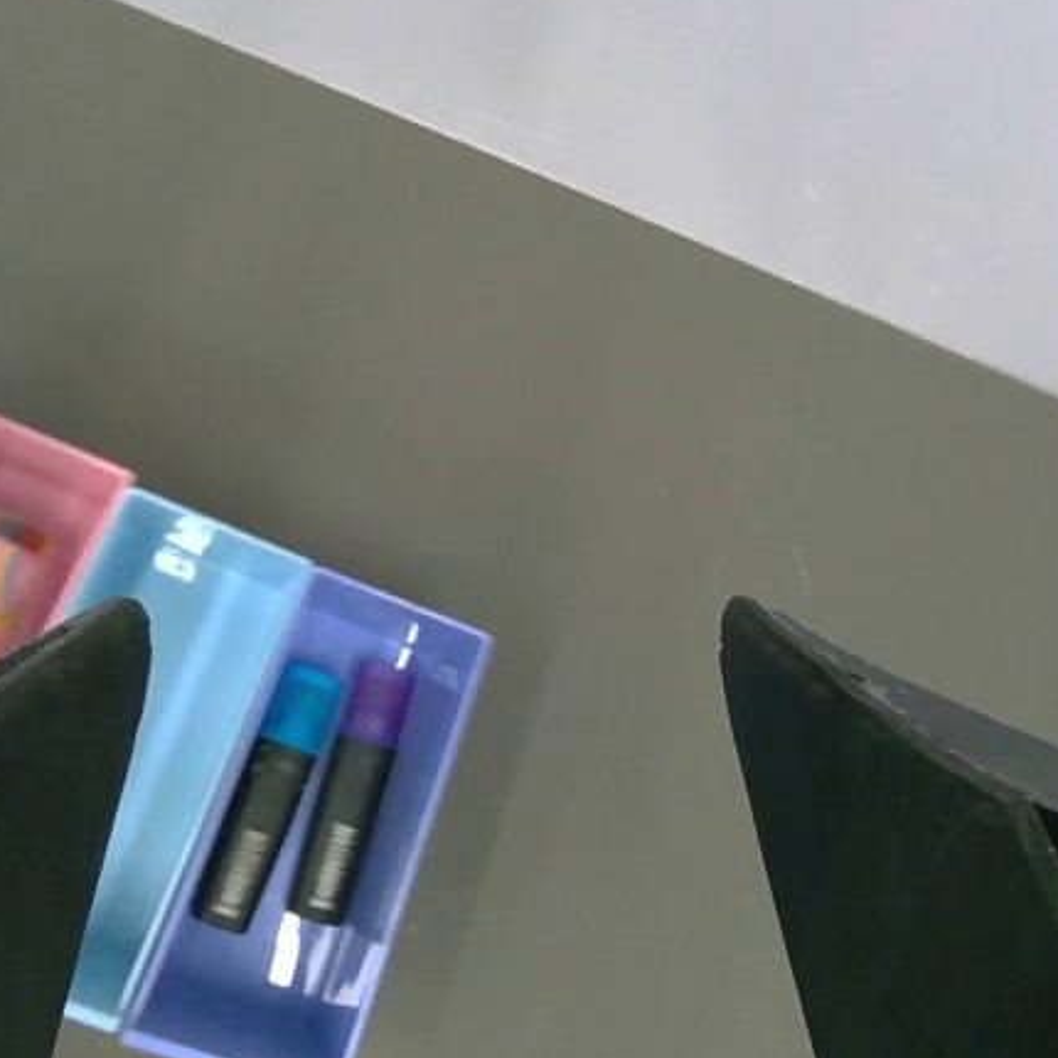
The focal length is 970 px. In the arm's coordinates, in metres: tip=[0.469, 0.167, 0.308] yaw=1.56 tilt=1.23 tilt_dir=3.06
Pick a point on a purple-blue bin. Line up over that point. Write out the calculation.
Purple-blue bin: at (279, 995)
Going straight down, the gripper lands at: (303, 749)
Error right in the picture ≈ -0.003 m
Error up in the picture ≈ -0.093 m
Picture right, in the arm's axes = (cos(yaw), sin(yaw)) = (cos(1.56), sin(1.56)) = (0.011, 1.000)
Picture up, in the arm's axes = (-sin(yaw), cos(yaw)) = (-1.000, 0.011)
Move = error right × picture right + error up × picture up = -0.003 × (0.011, 1.000) + (-0.093) × (-1.000, 0.011) = (0.093, -0.004) m
Target = tip + move = (0.469, 0.167) + (0.093, -0.004) = (0.562, 0.163) m
Distance to move = √(0.093² + (-0.004)²) = 0.093 m
Lined up to begin with (within 0.02 m)? 0.093 ≥ 0.02, so no
